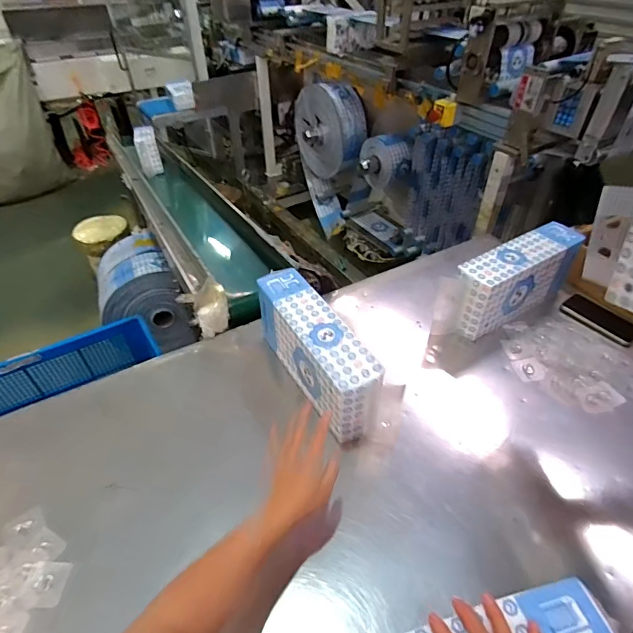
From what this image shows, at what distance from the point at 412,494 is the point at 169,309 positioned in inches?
58.73

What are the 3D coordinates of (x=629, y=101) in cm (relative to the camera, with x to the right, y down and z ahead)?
(81.3, -55.9, 107.7)

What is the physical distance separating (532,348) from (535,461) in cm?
24.9

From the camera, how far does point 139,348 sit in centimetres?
149.2

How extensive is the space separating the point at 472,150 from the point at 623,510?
1.265m

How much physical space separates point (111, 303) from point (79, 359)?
14.23 inches

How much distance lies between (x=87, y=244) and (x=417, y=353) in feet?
6.694

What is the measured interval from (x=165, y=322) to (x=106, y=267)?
1.132ft

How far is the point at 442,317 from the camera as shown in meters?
0.917

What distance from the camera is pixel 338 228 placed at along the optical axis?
97.97 inches

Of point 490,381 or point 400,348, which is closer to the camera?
point 490,381

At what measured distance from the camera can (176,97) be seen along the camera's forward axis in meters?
2.496

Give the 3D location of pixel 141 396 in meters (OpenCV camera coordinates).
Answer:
(-0.389, 0.178, 0.919)

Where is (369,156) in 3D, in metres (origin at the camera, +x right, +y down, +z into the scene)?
(0.264, -0.791, 2.047)

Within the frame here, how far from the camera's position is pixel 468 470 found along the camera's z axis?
72.7 centimetres

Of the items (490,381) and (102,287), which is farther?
(102,287)

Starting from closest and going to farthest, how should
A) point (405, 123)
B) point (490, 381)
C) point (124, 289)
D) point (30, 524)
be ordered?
point (30, 524) < point (490, 381) < point (124, 289) < point (405, 123)

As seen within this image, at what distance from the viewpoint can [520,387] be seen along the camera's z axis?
859 millimetres

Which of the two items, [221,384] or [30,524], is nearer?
[30,524]

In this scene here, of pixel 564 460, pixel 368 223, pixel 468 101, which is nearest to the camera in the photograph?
pixel 564 460

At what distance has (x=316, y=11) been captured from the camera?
84.55 inches

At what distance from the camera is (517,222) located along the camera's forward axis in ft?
5.736

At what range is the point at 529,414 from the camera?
0.840 m
